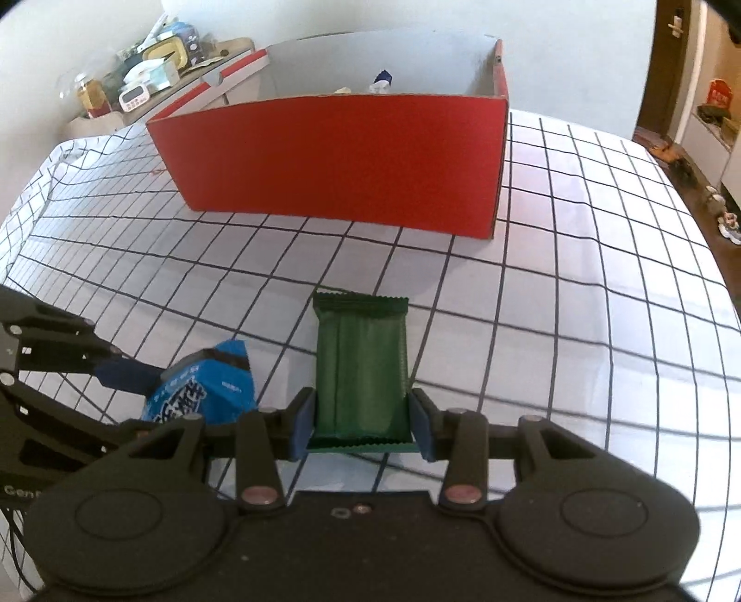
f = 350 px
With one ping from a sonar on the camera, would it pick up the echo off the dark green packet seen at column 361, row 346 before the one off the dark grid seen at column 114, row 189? Yes.
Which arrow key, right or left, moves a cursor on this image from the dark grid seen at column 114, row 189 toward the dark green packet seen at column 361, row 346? Right.
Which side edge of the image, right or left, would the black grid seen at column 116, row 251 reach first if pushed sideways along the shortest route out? Left.
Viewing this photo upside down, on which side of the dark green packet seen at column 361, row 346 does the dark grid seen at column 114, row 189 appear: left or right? Right.
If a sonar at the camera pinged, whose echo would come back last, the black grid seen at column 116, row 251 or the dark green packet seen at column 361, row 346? The black grid.
